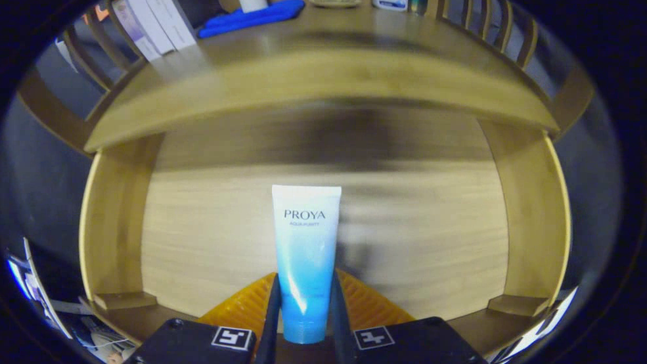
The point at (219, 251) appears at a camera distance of 183 millimeters.
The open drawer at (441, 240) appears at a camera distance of 176 millimeters.
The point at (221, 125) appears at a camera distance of 241 millimeters.
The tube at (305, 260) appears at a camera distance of 121 millimeters.
